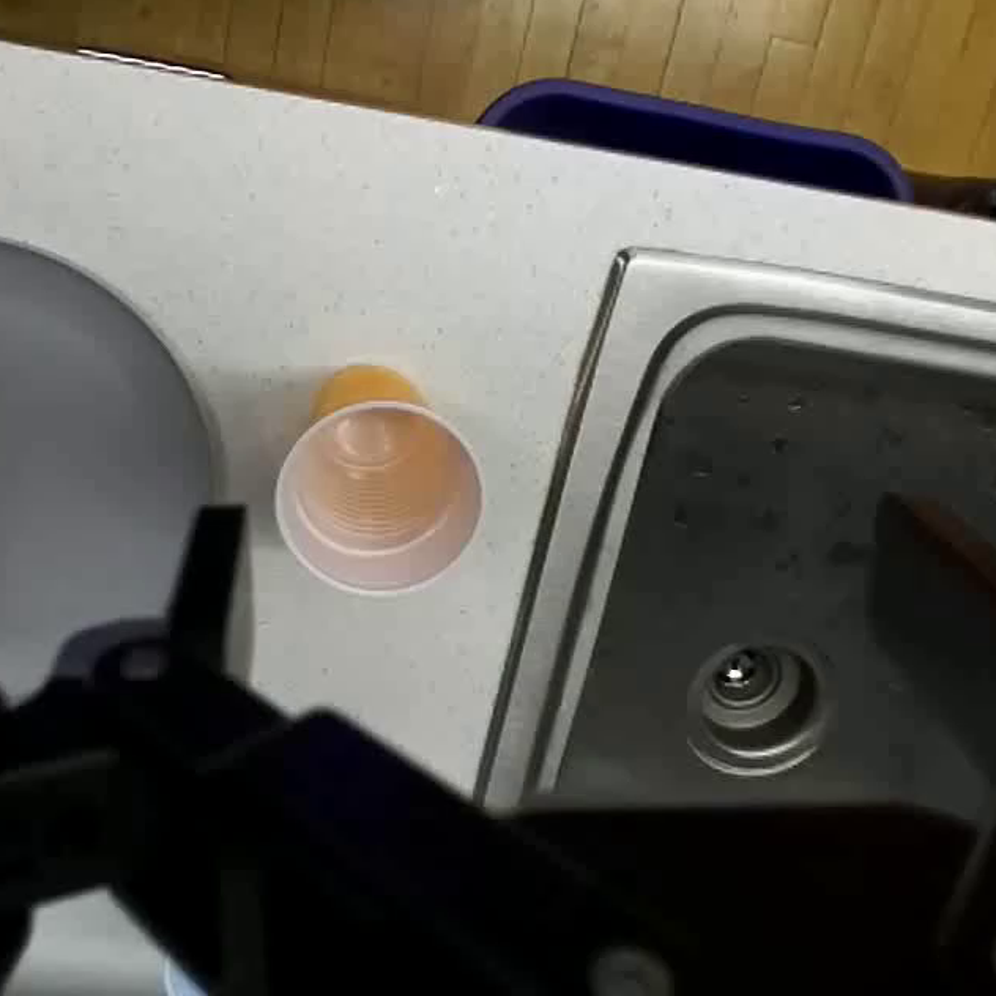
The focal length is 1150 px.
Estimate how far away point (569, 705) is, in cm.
67.0
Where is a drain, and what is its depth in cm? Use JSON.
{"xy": [757, 694], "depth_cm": 68.9}
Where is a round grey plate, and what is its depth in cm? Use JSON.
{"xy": [85, 486], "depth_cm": 61.4}
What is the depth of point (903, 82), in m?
1.411
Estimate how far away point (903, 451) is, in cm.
63.3
